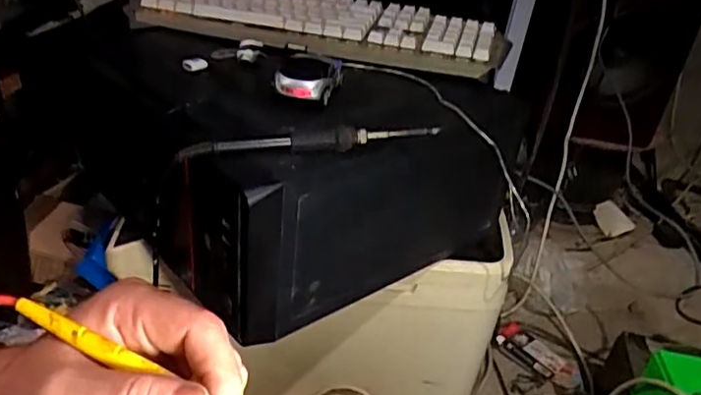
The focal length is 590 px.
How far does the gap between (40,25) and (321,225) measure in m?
0.442

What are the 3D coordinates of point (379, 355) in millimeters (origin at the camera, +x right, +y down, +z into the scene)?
(39, 210, 779)

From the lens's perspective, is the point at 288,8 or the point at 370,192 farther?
the point at 288,8

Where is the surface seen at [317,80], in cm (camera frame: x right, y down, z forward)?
(-3.1, -10.4, 53.8)

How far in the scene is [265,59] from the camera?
600 millimetres

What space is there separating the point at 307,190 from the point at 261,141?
0.176ft

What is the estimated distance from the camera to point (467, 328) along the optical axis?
75.1 cm

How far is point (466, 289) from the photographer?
71.1 centimetres

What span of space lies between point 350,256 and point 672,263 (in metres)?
0.995

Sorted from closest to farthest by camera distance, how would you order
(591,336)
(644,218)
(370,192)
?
(370,192) → (591,336) → (644,218)

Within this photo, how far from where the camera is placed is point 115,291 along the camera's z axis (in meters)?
0.240

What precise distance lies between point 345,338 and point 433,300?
0.432 ft

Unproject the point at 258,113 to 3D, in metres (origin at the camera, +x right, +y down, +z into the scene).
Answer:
(-0.082, -0.074, 0.527)

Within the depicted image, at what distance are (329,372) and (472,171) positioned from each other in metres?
0.358

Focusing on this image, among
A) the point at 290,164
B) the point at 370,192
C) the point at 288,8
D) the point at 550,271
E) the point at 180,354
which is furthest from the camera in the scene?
the point at 550,271

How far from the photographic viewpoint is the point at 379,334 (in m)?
0.762

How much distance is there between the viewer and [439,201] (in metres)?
0.622

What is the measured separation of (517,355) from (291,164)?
0.706 metres

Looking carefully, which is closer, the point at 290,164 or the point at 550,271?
the point at 290,164

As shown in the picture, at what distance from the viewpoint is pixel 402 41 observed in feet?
2.290

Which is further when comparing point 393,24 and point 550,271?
point 550,271

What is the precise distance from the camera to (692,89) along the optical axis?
1264 millimetres

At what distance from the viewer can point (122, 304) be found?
0.775 feet
